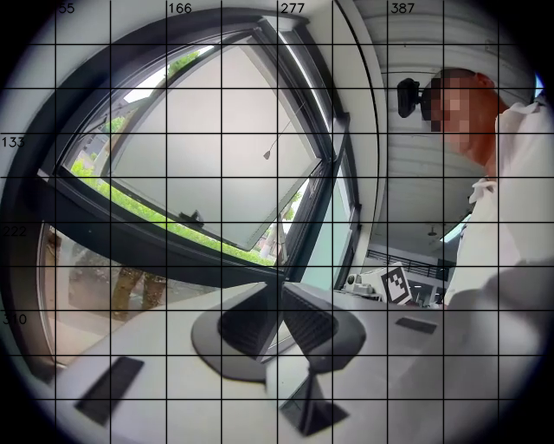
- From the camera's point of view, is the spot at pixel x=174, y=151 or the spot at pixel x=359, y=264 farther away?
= spot at pixel x=359, y=264
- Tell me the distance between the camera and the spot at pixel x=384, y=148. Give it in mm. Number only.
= 1153
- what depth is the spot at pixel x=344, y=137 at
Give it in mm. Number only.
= 861
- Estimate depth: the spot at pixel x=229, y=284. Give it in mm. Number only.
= 368
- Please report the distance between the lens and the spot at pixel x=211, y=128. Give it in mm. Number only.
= 429
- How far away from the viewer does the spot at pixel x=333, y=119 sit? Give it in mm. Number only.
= 1004
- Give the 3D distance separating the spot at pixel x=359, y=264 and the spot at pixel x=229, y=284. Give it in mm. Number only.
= 3118
